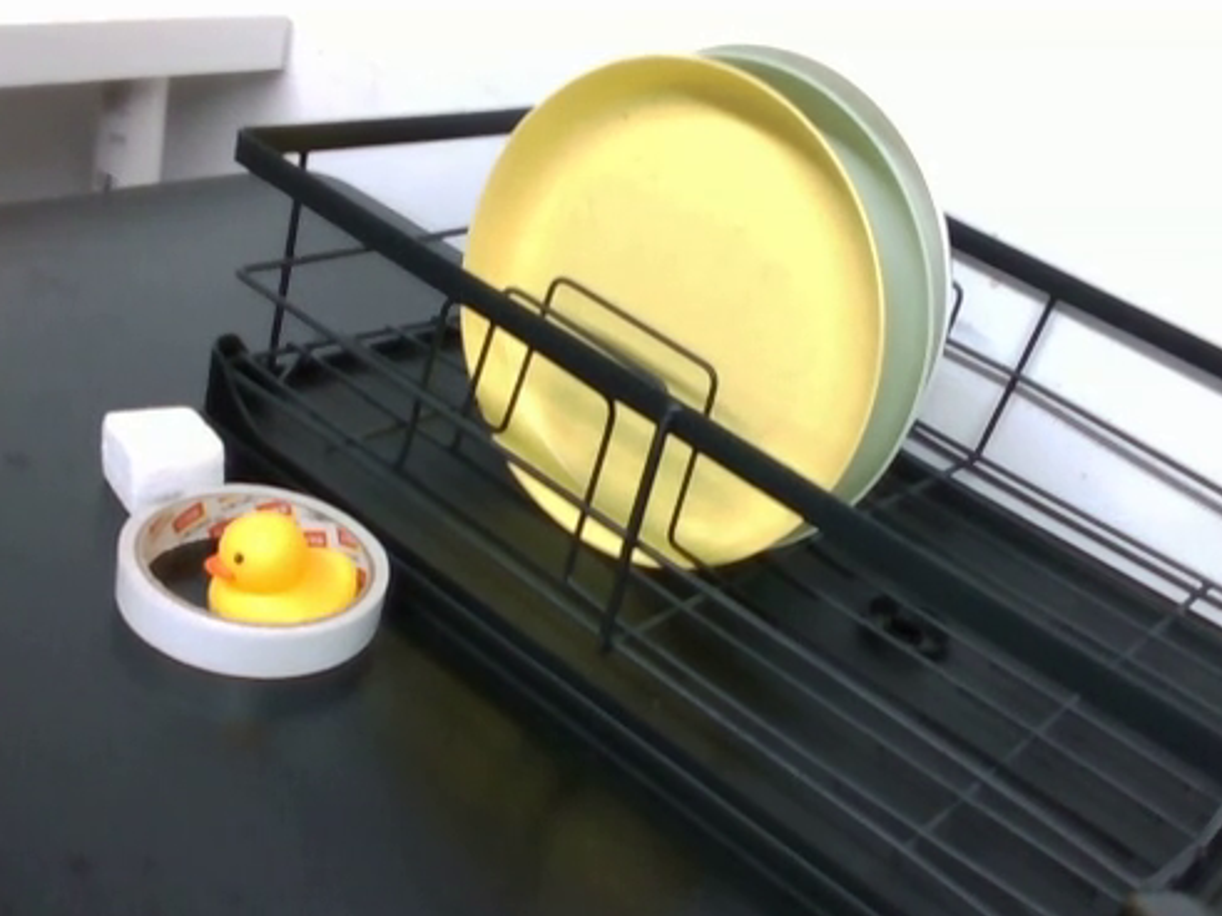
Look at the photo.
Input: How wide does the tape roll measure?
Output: 9.0 cm.
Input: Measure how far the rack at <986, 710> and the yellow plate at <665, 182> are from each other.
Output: 23.7 cm.
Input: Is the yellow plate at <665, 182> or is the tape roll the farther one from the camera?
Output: The yellow plate.
